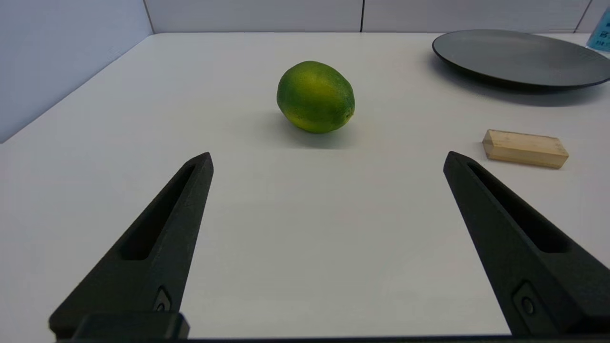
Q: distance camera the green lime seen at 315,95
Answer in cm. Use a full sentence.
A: From the viewpoint of this photo, the green lime seen at 315,95 is 28.2 cm away.
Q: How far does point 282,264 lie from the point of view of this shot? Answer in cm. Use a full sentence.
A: Point 282,264 sits 20.4 cm from the camera.
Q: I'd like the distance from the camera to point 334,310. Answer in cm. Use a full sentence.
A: Measured from the camera, point 334,310 is 18.0 cm away.
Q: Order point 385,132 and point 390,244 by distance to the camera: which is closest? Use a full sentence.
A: Of point 385,132 and point 390,244, the lower depth value goes to point 390,244.
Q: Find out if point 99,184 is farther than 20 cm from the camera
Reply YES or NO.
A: YES
